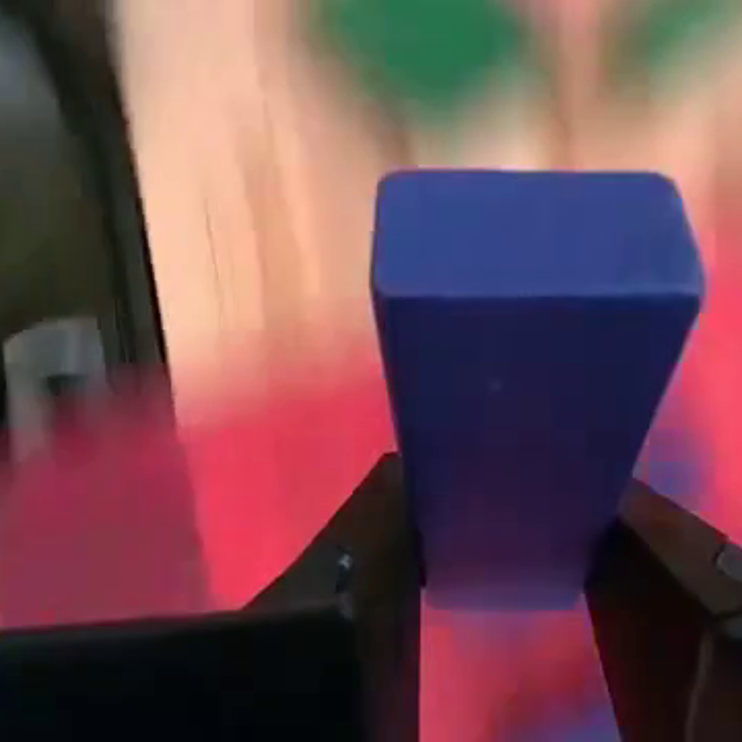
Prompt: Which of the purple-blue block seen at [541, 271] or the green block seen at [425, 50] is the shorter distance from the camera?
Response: The purple-blue block

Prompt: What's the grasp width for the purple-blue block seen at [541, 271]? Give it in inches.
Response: ~1.0in

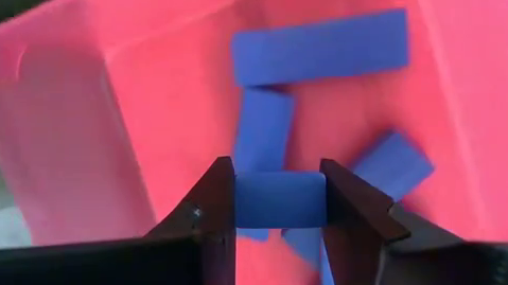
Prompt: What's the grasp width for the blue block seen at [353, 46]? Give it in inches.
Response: ~0.8in

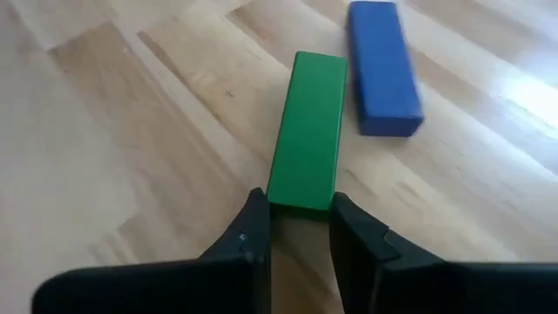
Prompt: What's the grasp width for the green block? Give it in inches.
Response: ~0.8in

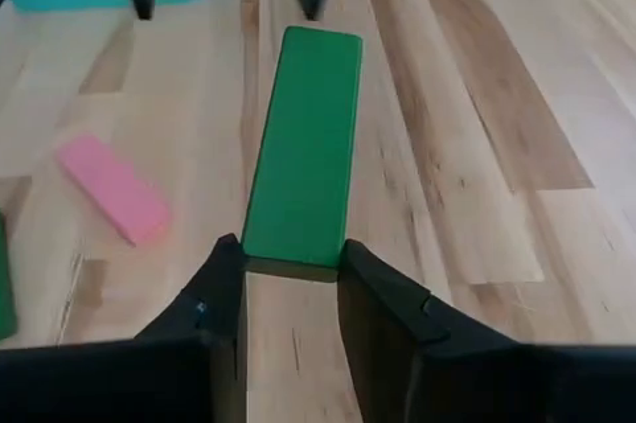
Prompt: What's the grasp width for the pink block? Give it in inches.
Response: ~1.0in

